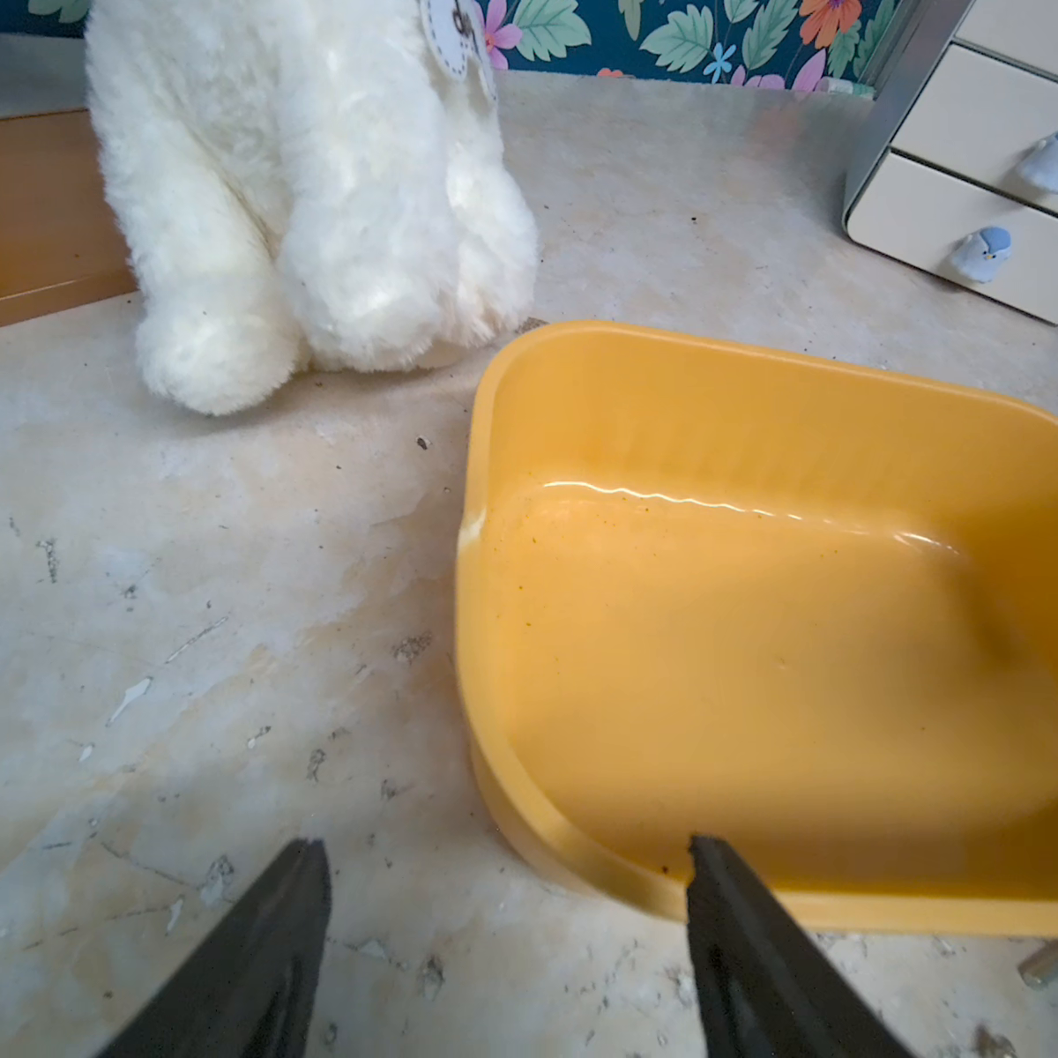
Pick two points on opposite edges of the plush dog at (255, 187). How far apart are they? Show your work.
Actual span ~ 12.4 cm
Endpoints: (116, 215), (500, 139)
Apparent span = sqrt((500 - 116)**2 + (215 - 139)**2) = 391 px
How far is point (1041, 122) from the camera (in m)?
0.350
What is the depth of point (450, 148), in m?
0.183
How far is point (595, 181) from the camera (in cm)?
40.6
